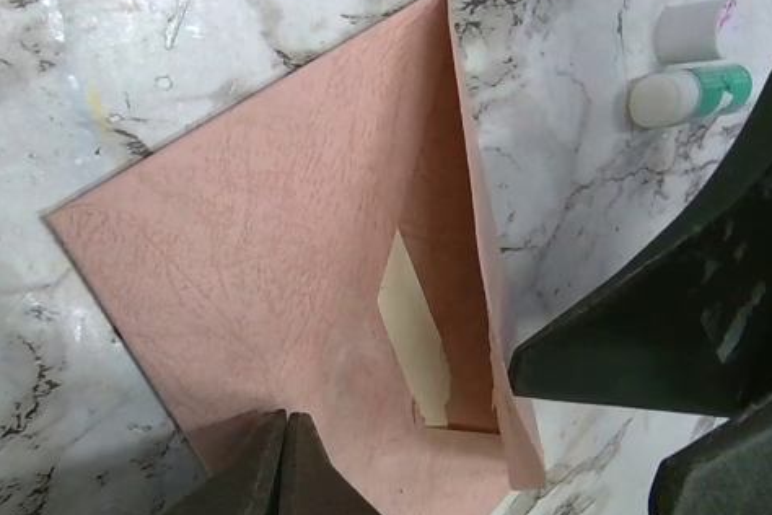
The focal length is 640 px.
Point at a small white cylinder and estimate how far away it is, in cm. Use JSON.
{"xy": [702, 30], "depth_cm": 21.9}
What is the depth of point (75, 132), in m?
0.110
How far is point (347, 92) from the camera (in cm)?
14.5
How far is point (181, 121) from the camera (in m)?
0.122
